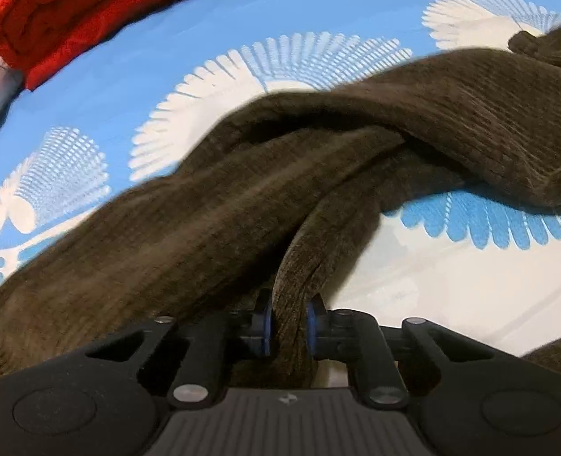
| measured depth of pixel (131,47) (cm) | 40.7 |
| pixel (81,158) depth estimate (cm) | 28.4 |
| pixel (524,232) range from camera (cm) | 14.9 |
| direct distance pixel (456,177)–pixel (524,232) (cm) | 5.2 |
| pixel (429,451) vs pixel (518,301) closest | pixel (429,451) |
